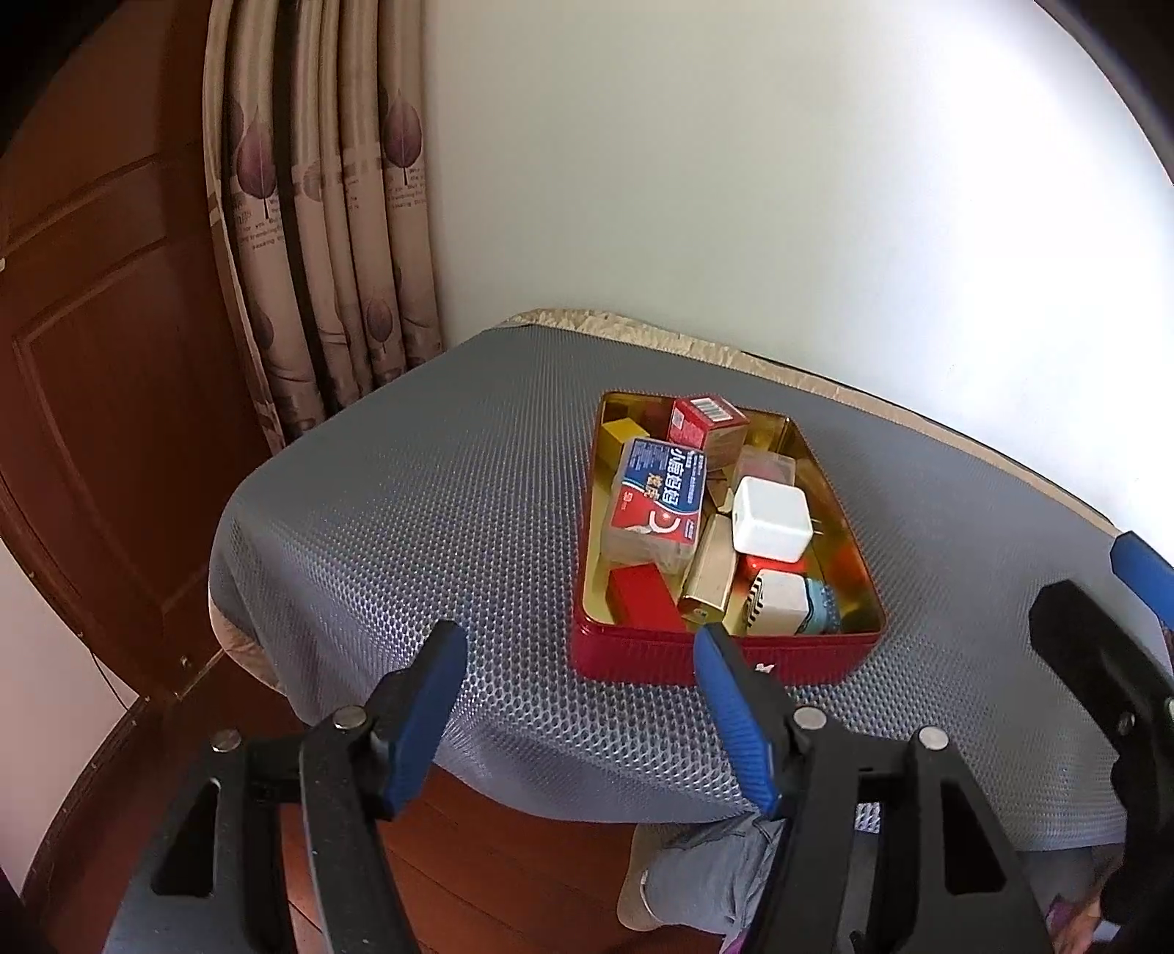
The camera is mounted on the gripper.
What are the camera-frame x, y, z coordinates of the gold lighter, in inches? The axes are x right, y forward, z up.
Answer:
[3.1, 10.9, -1.7]
